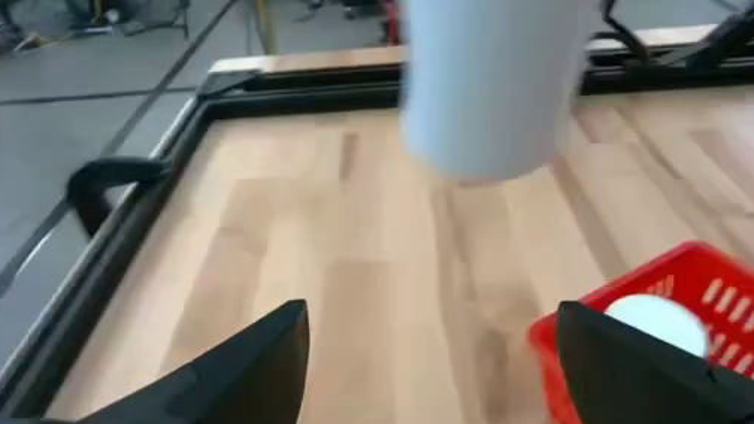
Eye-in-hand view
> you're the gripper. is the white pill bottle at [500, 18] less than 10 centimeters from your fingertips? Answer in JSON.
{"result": true}
